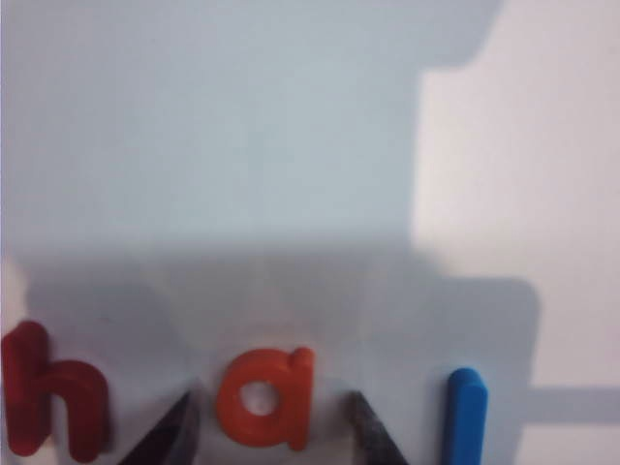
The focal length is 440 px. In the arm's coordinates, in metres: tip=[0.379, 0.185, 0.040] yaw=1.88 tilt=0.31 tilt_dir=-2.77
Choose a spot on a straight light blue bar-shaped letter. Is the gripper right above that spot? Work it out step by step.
Straight light blue bar-shaped letter: at (464, 418)
Where the gripper would land: (274, 402)
Offset right in the image ≈ 0.041 m
Offset up in the image ≈ -0.003 m
Image right, in the arm's axes = (cos(yaw), sin(yaw)) = (cos(1.88), sin(1.88)) = (-0.304, 0.953)
Image up, in the arm's axes = (-sin(yaw), cos(yaw)) = (-0.953, -0.304)
Move = offset right × image right + offset up × image up = 0.041 × (-0.304, 0.953) + (-0.003) × (-0.953, -0.304) = (-0.010, 0.040) m
Target = tip + move = (0.379, 0.185) + (-0.010, 0.040) = (0.369, 0.225) m
Length of the move = √((-0.010)² + 0.040²) = 0.041 m
Lined up (within 0.02 m)? 0.041 ≥ 0.02, so no
